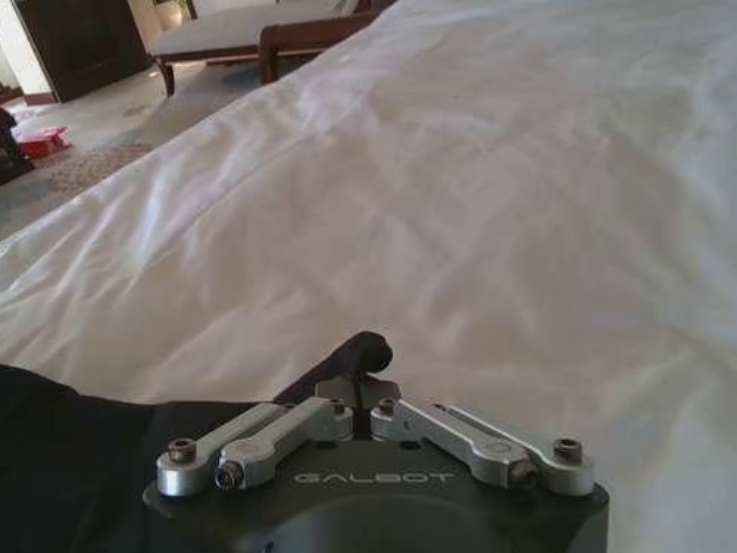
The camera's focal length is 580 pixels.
**Give me the depth of pixel (406, 88).**
about 76.7 cm

**Give me the depth of pixel (27, 352).**
about 40.7 cm

**Give me the depth of pixel (468, 350).**
about 36.2 cm

